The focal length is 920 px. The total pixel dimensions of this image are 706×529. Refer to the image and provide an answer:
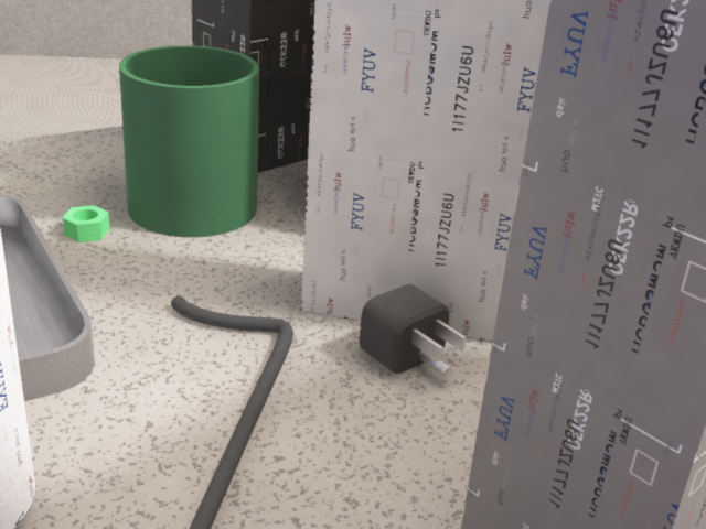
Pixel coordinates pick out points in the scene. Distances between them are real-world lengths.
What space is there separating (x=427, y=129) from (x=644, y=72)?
0.169 meters

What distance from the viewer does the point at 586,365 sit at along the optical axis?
228 millimetres

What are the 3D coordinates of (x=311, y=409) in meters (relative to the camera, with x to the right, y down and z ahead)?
(-0.016, 0.056, 0.351)

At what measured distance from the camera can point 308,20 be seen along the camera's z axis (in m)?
0.518

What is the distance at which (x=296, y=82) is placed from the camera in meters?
0.531

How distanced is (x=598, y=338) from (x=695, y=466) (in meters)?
0.037

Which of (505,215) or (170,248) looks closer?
(505,215)

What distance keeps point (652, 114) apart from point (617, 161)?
0.014 m

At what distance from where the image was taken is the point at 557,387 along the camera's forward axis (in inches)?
9.36

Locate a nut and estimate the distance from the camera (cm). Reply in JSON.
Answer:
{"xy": [86, 224], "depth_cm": 45.0}

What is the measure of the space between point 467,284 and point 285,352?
8.2cm

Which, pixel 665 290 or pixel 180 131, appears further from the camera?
pixel 180 131

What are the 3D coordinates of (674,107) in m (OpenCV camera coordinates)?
(0.067, -0.033, 0.191)

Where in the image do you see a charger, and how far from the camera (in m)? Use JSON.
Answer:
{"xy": [407, 330], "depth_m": 0.363}

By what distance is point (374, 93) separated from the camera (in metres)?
0.356

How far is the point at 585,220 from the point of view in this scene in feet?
0.708

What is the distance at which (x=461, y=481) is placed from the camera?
32.2 centimetres

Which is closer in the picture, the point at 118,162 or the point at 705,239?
the point at 705,239

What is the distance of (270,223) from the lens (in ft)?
1.594

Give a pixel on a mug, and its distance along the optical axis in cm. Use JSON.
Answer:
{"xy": [190, 139], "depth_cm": 44.0}
